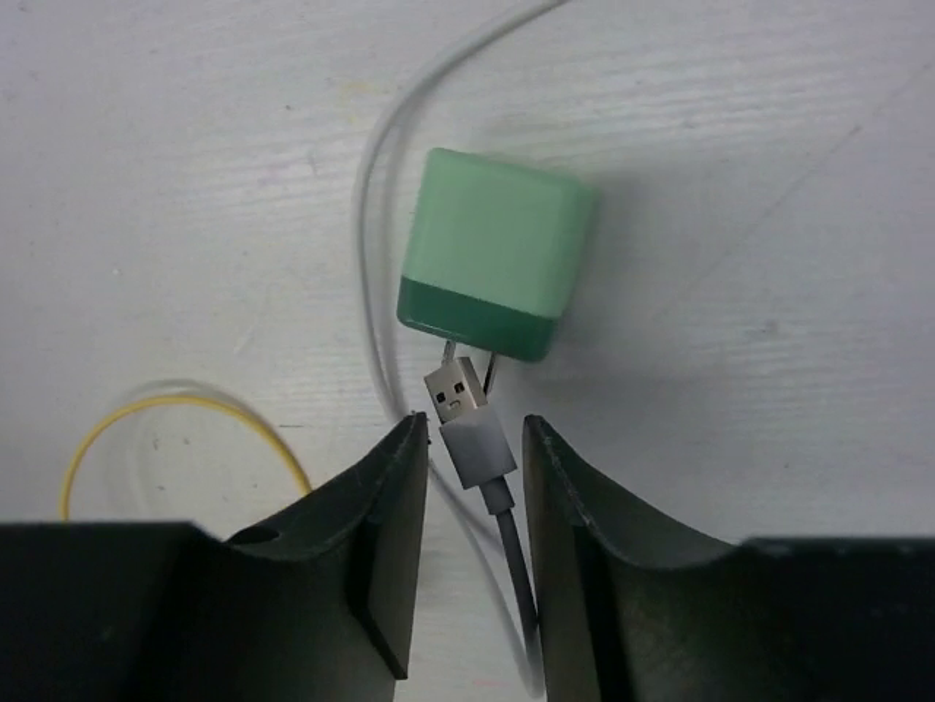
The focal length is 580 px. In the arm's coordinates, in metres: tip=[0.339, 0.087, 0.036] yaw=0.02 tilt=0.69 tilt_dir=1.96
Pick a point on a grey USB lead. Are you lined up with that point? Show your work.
Grey USB lead: at (465, 398)
Where the gripper would land if lowered straight down: (473, 429)
Error right in the image: about 0.000 m
Error up in the image: about 0.011 m
Image right, in the arm's axes = (cos(yaw), sin(yaw)) = (cos(0.02), sin(0.02)) = (1.000, 0.020)
Image up, in the arm's axes = (-sin(yaw), cos(yaw)) = (-0.020, 1.000)
Move = error right * image right + error up * image up = 0.000 * (1.000, 0.020) + 0.011 * (-0.020, 1.000) = (0.000, 0.011) m
Goal = tip + move = (0.339, 0.087) + (0.000, 0.011) = (0.339, 0.098) m
Distance to move = sqrt(0.000^2 + 0.011^2) = 0.011 m
Lined up (within 0.02 m)? 0.011 < 0.02, so yes
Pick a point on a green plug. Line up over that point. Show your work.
Green plug: at (497, 256)
Where the gripper would land if lowered straight down: (473, 429)
Error right in the image: about 0.007 m
Error up in the image: about 0.045 m
Image right, in the arm's axes = (cos(yaw), sin(yaw)) = (cos(0.02), sin(0.02)) = (1.000, 0.020)
Image up, in the arm's axes = (-sin(yaw), cos(yaw)) = (-0.020, 1.000)
Move = error right * image right + error up * image up = 0.007 * (1.000, 0.020) + 0.045 * (-0.020, 1.000) = (0.006, 0.045) m
Goal = tip + move = (0.339, 0.087) + (0.006, 0.045) = (0.345, 0.132) m
Distance to move = sqrt(0.006^2 + 0.045^2) = 0.045 m
Lined up before moving (within 0.02 m)? 0.045 >= 0.02, so no
